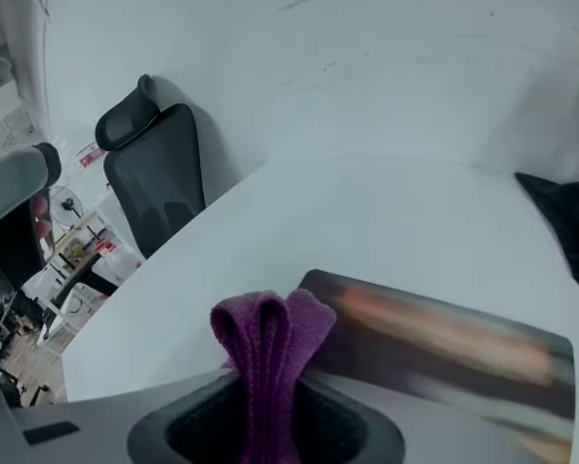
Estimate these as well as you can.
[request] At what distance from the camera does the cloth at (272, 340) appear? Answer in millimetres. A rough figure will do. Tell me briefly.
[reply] The scene depth at the cloth at (272, 340) is 88 millimetres.
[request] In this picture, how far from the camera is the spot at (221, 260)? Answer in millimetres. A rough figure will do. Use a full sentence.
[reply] The camera is separated from the spot at (221, 260) by 239 millimetres.
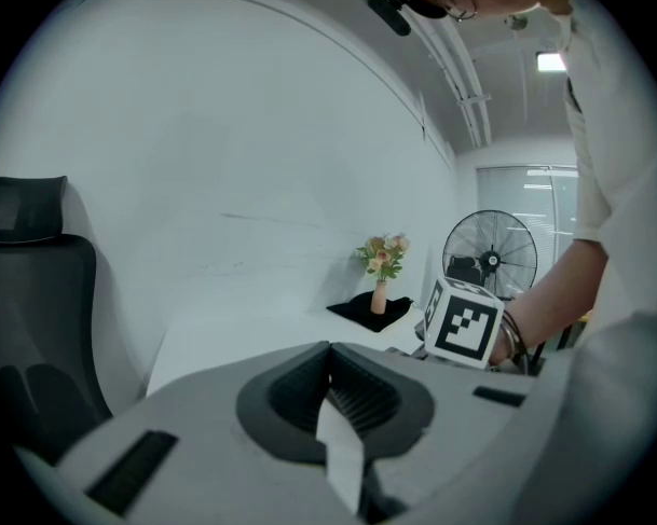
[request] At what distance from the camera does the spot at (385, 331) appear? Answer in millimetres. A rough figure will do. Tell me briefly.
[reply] The scene depth at the spot at (385, 331) is 477 millimetres.
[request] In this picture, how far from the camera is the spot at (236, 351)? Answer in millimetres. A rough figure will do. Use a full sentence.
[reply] The camera is separated from the spot at (236, 351) by 310 millimetres.
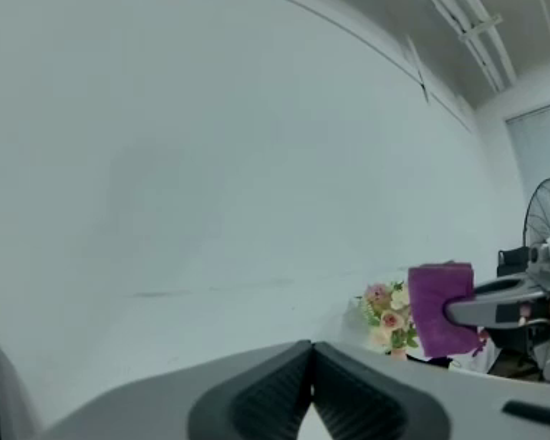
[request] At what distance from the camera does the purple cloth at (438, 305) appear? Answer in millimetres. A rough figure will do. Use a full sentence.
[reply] The scene depth at the purple cloth at (438, 305) is 172 millimetres.
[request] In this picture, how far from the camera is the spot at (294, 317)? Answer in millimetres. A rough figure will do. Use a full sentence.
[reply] The camera is separated from the spot at (294, 317) by 477 millimetres.
